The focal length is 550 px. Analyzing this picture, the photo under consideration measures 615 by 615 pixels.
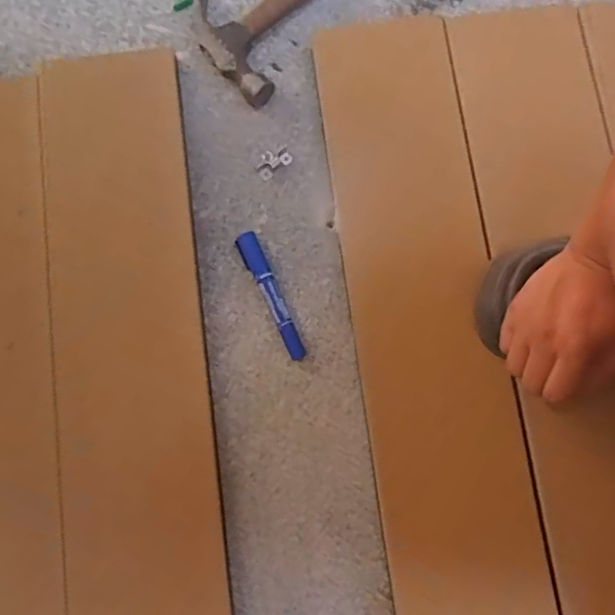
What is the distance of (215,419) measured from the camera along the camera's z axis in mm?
557

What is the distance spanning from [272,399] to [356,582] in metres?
0.192

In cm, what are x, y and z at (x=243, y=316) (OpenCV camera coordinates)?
(-6.6, 0.9, 57.3)

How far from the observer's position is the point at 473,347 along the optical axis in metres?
0.534

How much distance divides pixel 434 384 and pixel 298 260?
189 millimetres

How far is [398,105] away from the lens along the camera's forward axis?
0.587 metres

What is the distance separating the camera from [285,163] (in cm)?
60.1

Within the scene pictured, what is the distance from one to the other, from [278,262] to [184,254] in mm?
99

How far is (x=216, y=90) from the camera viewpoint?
607 millimetres

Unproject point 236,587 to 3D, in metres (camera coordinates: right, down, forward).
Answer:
(-0.068, 0.267, 0.525)

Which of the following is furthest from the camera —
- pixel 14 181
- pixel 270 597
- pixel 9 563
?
pixel 9 563

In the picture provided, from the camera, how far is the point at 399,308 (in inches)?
21.53

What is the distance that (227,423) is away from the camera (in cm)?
55.6

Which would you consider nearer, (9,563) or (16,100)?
(16,100)

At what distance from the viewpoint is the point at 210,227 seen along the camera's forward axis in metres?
0.588

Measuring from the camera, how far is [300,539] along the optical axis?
535 mm

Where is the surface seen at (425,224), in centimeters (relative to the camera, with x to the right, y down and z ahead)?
(12.0, -8.4, 55.9)

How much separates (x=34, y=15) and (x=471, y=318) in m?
0.596

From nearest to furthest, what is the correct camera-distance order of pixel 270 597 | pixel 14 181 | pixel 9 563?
1. pixel 270 597
2. pixel 14 181
3. pixel 9 563

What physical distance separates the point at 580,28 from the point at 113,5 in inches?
20.72

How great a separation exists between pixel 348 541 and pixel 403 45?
0.521 metres

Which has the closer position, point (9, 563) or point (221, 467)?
point (221, 467)

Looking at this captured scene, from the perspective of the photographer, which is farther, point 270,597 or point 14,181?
point 14,181
